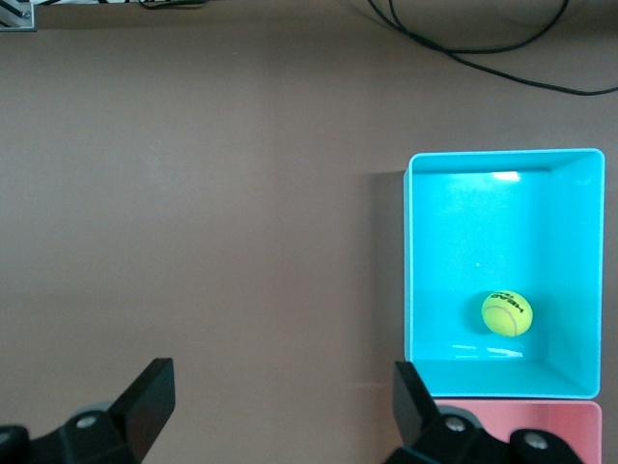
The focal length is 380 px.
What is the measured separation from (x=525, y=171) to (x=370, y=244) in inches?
10.25

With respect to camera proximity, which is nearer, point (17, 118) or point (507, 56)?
point (507, 56)

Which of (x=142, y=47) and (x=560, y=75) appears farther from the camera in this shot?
(x=142, y=47)

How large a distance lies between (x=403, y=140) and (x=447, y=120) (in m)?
0.07

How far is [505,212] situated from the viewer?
0.57 metres

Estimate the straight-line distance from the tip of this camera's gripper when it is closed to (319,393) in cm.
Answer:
48.5

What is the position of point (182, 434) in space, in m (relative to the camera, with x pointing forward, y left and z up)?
(0.626, 0.217, -0.339)

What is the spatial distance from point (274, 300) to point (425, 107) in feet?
1.25

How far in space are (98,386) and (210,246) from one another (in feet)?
1.02

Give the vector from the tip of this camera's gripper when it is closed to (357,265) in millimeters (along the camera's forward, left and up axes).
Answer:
(427, -84, 10)

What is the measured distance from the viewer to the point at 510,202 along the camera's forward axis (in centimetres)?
57.0

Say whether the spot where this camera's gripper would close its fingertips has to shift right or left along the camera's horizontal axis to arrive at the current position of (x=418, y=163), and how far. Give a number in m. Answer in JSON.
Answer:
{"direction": "right", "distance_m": 0.161}

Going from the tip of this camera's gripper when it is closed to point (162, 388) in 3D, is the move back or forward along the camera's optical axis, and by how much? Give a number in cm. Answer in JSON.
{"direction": "back", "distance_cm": 2.5}

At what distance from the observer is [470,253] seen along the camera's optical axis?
57.8cm

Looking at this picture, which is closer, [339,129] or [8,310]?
[339,129]

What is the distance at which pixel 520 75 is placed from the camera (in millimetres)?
559

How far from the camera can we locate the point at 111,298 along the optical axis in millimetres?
626

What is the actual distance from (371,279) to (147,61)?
0.51 metres

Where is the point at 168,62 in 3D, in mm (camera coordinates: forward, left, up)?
(601, 232, 277)

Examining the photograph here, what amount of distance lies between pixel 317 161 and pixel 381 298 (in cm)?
23.8

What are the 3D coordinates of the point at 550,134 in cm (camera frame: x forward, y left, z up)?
(55.9, -36.2, 14.9)

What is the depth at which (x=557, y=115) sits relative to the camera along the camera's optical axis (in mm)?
557

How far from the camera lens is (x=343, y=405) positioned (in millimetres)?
602

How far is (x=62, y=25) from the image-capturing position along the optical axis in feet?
2.01

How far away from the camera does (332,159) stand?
587 millimetres
